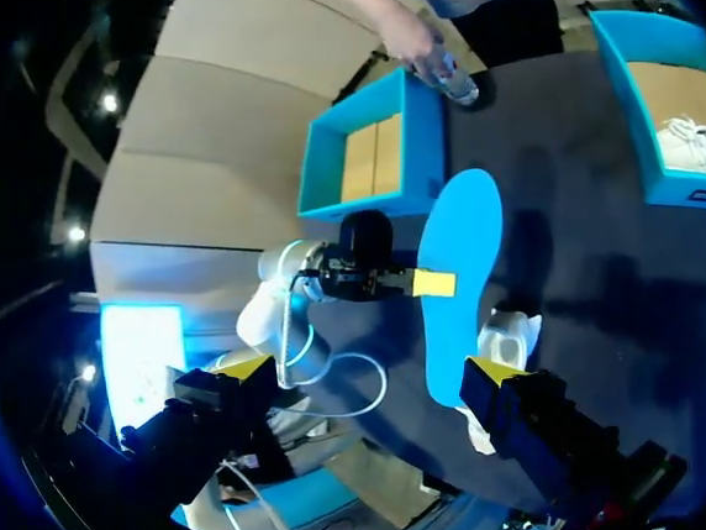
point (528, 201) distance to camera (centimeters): 36.9
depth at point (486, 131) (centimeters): 42.5
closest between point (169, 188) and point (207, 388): point (207, 388)
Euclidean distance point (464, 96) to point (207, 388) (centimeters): 59.1
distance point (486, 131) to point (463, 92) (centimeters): 9.6
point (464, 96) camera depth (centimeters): 41.9
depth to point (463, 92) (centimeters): 40.6
